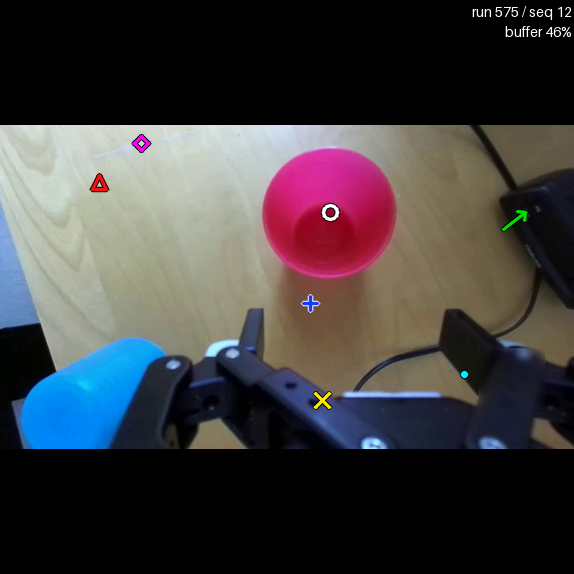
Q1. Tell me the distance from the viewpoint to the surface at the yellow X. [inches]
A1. 3.4

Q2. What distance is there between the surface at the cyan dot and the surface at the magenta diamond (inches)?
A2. 11.5

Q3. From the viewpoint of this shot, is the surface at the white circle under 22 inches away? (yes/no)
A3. Yes

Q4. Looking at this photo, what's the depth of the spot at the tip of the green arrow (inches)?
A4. 9.4

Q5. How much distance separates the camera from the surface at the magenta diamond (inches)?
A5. 11.1

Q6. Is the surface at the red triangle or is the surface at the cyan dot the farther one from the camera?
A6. surface at the red triangle

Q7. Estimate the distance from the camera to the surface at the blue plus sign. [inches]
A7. 10.8

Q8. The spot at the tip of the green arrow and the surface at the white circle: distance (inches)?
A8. 5.6

